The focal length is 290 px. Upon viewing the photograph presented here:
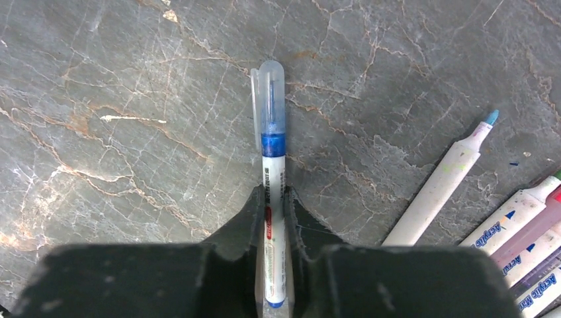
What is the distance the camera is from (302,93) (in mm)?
137

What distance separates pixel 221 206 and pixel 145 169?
4.4 cm

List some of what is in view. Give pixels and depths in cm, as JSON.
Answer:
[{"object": "blue pen", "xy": [271, 165], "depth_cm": 13.7}]

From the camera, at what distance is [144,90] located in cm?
13.9

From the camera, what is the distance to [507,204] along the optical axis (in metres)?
0.14

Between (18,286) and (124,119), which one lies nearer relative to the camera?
(124,119)

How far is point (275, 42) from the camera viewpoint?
0.430ft

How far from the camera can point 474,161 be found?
0.440 feet

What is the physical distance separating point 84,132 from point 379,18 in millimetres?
155

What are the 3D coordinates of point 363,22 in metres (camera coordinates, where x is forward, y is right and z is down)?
(0.127, 0.038, -0.061)

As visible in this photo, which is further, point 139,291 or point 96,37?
point 96,37

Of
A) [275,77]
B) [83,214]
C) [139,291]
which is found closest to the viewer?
[139,291]

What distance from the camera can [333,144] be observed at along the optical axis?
14.4 centimetres

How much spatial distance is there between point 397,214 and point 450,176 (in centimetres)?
3.3

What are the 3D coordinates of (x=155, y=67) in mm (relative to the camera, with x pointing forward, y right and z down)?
(136, -59, -44)

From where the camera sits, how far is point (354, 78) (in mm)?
134

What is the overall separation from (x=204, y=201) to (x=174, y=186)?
0.69 inches

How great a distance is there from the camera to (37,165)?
153mm
